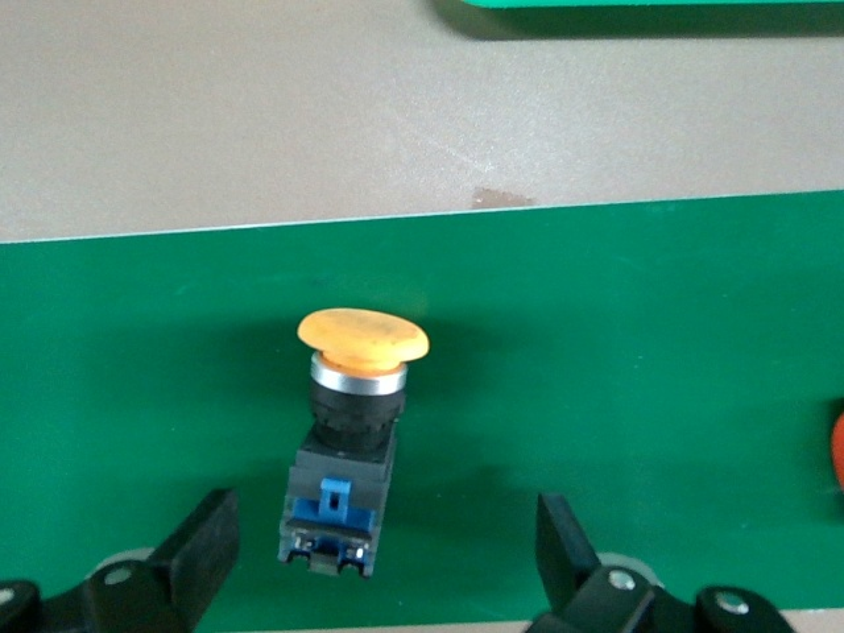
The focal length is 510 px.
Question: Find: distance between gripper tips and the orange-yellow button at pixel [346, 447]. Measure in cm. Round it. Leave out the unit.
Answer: 3

